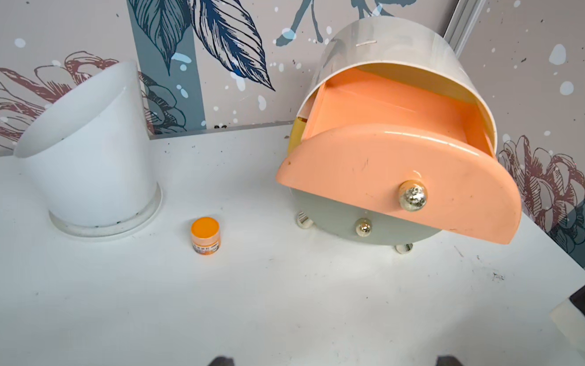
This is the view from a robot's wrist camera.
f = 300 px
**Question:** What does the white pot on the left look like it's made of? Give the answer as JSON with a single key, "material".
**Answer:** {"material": "plastic"}

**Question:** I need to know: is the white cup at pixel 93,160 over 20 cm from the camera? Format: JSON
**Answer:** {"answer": true}

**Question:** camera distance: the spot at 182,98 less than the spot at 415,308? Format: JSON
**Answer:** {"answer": false}

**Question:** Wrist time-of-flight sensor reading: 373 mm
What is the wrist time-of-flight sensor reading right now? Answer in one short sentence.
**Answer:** The wrist time-of-flight sensor reads 373 mm.

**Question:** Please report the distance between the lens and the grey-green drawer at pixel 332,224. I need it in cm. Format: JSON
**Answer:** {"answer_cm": 41}

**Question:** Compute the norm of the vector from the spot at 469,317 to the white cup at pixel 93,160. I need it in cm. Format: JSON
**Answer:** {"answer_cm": 47}

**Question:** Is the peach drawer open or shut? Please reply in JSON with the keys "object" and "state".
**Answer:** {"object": "peach drawer", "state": "open"}

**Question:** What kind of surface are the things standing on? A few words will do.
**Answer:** A scuffed white tabletop

